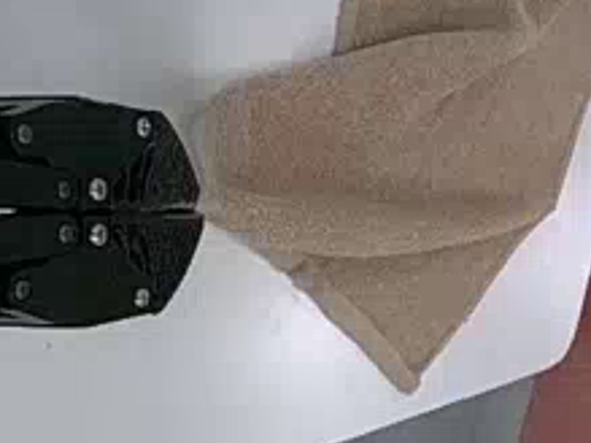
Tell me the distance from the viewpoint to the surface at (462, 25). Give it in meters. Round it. about 0.38 meters
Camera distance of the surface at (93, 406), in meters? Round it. about 0.32 meters
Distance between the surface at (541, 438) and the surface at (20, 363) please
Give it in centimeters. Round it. about 266 centimeters
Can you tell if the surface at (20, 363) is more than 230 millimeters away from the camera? yes
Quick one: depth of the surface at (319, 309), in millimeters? about 385 millimeters
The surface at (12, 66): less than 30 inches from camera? yes
